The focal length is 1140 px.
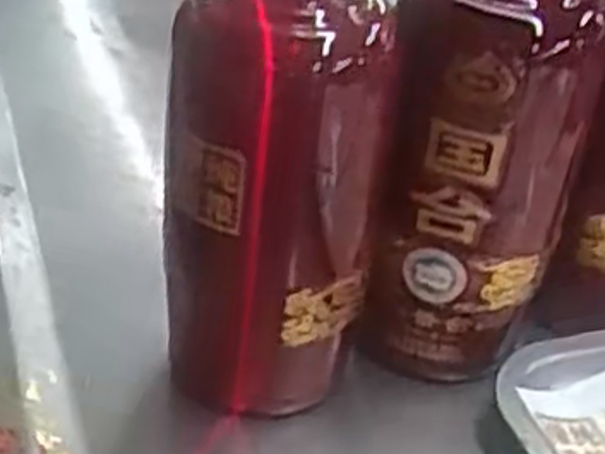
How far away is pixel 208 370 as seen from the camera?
1.528 ft

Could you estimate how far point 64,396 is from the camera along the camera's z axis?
0.463m

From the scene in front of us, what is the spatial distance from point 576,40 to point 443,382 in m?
0.156

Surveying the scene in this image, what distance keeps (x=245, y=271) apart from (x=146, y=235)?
1.196m

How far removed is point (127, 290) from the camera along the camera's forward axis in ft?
5.475

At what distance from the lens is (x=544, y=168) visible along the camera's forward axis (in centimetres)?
44.9

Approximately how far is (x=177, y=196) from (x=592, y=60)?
0.167m

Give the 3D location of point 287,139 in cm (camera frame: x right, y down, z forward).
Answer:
(-0.6, -3.3, 43.9)

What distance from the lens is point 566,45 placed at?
0.441 metres

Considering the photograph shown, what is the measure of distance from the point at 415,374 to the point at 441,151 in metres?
0.111

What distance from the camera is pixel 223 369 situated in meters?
0.464

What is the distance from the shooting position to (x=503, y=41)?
1.391 ft

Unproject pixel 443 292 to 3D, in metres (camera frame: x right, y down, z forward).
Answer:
(0.057, 0.027, 0.467)

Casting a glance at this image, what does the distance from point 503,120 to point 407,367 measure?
12.4 cm

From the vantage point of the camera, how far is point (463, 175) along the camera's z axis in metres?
0.444

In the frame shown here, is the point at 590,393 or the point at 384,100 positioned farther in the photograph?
the point at 590,393

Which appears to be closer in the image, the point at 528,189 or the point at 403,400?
the point at 528,189

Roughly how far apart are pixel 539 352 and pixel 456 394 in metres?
0.039

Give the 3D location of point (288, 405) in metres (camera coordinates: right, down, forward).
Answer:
(-0.006, 0.074, 0.469)

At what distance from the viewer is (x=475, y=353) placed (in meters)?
0.496

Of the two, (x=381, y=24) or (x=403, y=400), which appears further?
(x=403, y=400)
